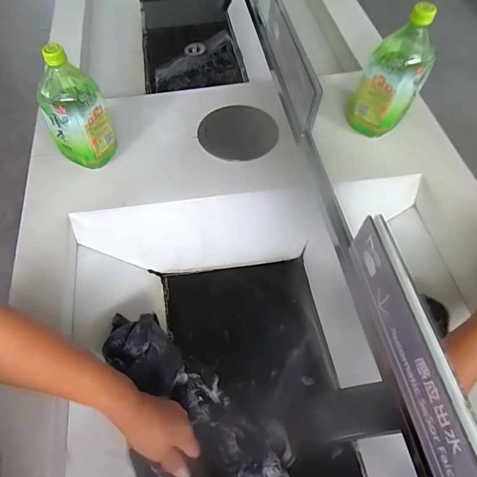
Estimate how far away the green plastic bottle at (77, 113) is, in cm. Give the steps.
Endpoints: (46, 43), (100, 167)
True size ≈ 21.4 cm
Size in pixels = sqrt((100 - 46)^2 + (167 - 43)^2) = 135 px
Focal length ≈ 390 px
Distance = focal length * true size / size in pixels = 390 * 21.4 / 135 = 61.8 cm
